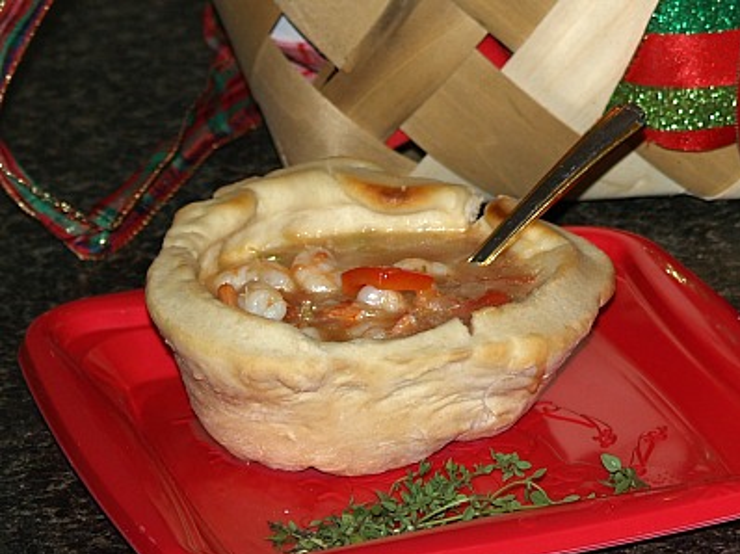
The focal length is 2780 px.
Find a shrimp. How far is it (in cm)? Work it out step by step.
Pixel: (257, 274)
Opposite edges: (214, 277), (292, 277)
Apparent size = 292 − 214 = 78 px
Real size ≈ 2.4 cm
Distance from the camera = focal length × real size ÷ apparent size = 2780 × 2.4 ÷ 78 = 85.5 cm
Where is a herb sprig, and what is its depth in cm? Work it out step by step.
Pixel: (439, 501)
Opposite edges: (268, 538), (629, 467)
Apparent size = √((629 − 268)² + (538 − 467)²) = 368 px
Real size ≈ 10.6 cm
Distance from the camera = focal length × real size ÷ apparent size = 2780 × 10.6 ÷ 368 = 80.1 cm
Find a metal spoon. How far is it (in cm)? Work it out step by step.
Pixel: (564, 177)
Opposite edges: (469, 261), (636, 106)
Apparent size = √((636 − 469)² + (261 − 106)²) = 228 px
Real size ≈ 7.3 cm
Distance from the camera = focal length × real size ÷ apparent size = 2780 × 7.3 ÷ 228 = 89.0 cm
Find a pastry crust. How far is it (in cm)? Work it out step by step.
Pixel: (359, 378)
Opposite edges: (151, 315), (586, 329)
Apparent size = √((586 − 151)² + (329 − 315)²) = 435 px
Real size ≈ 12.9 cm
Distance from the camera = focal length × real size ÷ apparent size = 2780 × 12.9 ÷ 435 = 82.4 cm
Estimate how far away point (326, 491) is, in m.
0.829
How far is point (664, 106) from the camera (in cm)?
94.2
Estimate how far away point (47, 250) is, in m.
1.004
